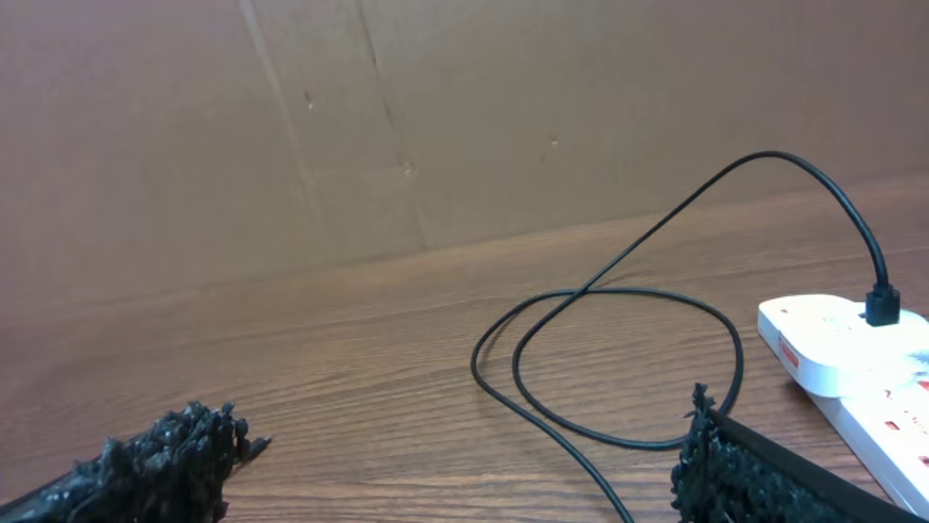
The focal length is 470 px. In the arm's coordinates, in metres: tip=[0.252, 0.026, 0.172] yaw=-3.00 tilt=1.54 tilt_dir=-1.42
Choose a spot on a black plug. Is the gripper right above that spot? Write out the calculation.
Black plug: pixel (881, 304)
Going straight down, the gripper lands: below the image
Error right in the image ≈ 0.210 m
Error up in the image ≈ 0.150 m
Image right, in the arm's axes = (cos(yaw), sin(yaw)) = (cos(-3.00), sin(-3.00)) = (-0.990, -0.141)
Image up, in the arm's axes = (-sin(yaw), cos(yaw)) = (0.141, -0.990)
Move = error right × image right + error up × image up = 0.210 × (-0.990, -0.141) + 0.150 × (0.141, -0.990) = (-0.187, -0.178) m
New position = tip + move = (0.252, 0.026) + (-0.187, -0.178) = (0.065, -0.152) m
Distance to move = √((-0.187)² + (-0.178)²) = 0.258 m
Lined up (within 0.02 m)? 0.258 ≥ 0.02, so no
